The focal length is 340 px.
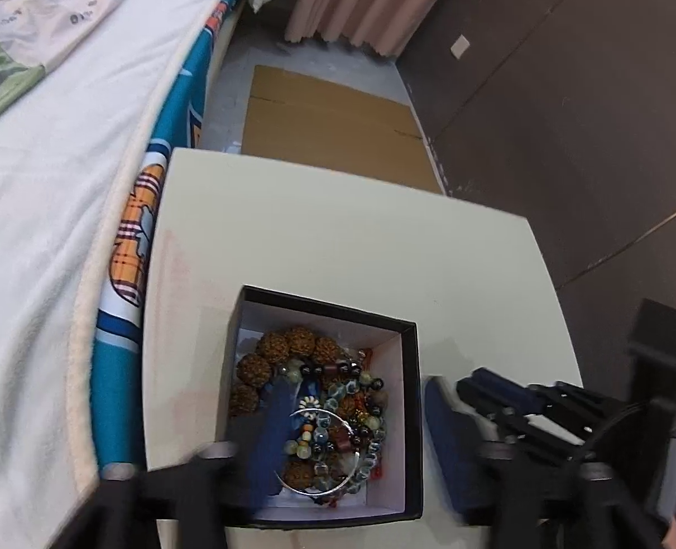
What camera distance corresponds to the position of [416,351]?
19.4cm

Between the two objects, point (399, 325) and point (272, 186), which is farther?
point (272, 186)

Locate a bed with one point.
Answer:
(18,159)

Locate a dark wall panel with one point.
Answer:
(632,104)

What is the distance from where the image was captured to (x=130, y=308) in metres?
0.198

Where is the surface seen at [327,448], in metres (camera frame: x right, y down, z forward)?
(-0.006, 0.096, 0.173)

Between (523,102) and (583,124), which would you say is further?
(523,102)

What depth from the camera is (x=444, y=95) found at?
1185mm

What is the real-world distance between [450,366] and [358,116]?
1.126 meters

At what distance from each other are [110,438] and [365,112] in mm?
1294

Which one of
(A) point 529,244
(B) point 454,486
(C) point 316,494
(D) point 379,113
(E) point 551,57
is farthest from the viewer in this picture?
(D) point 379,113

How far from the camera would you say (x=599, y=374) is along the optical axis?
57.5 cm

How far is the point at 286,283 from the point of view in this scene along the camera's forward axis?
9.67 inches

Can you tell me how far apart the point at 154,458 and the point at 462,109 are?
1300 mm

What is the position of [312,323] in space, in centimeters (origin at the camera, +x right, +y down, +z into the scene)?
(-1.5, 2.8, 19.4)

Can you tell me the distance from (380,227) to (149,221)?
19.8 cm

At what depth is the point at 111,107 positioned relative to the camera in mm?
249

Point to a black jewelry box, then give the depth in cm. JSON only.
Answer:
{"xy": [412, 410], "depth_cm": 18.0}

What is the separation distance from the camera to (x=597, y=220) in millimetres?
621

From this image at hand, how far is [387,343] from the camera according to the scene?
0.213 metres
